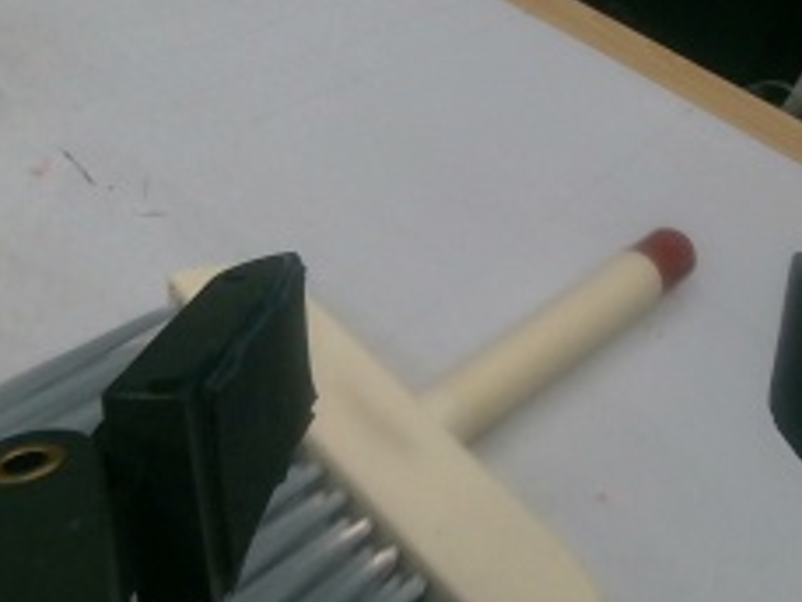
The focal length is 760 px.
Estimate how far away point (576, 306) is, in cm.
26.6
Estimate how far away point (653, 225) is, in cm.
33.7
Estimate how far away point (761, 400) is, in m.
0.28
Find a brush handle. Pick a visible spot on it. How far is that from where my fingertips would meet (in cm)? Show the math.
Where the fingertips would meet: pixel (542, 327), depth ≈ 11.2 cm
Brush handle: pixel (513, 369), depth ≈ 24.4 cm
Forward = object depth − fingertip depth = 24.4 − 11.2 = 13.2 cm
Right of the fingertips ≈ 0.1 cm
Down from the fingertips ≈ 2.1 cm
Distance = √(forward² + right² + down²) = √(13.2² + 0.1² + 2.1²) = 13.4 cm
